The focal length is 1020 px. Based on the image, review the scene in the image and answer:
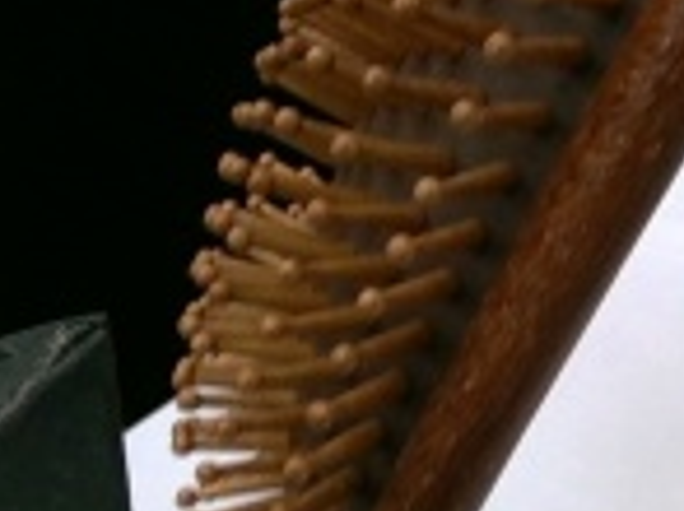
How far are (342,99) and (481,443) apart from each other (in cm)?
4.9

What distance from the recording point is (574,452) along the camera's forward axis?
14.24 inches

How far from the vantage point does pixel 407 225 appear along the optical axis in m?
0.12

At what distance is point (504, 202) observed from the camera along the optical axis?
0.11m

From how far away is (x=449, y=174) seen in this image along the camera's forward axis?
116mm

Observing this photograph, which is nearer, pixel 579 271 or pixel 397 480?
pixel 579 271

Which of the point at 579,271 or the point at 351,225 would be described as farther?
the point at 351,225

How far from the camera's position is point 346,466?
0.13m

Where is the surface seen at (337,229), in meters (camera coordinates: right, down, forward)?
(0.000, -0.003, 0.129)

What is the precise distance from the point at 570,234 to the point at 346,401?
0.120ft

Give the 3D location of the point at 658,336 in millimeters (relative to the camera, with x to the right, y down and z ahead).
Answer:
(131, 33, 403)

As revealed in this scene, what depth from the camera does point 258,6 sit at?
1.42 metres

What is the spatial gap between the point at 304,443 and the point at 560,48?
6.0cm

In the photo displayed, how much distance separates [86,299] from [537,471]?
43.02 inches

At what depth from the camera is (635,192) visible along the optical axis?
0.315 feet

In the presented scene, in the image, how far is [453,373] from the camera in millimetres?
112

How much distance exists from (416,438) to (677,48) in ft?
0.18

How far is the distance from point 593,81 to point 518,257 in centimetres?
2.0

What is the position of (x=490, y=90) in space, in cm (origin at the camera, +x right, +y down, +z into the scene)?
(1.7, -1.8, 11.1)

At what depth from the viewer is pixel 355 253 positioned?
126 mm
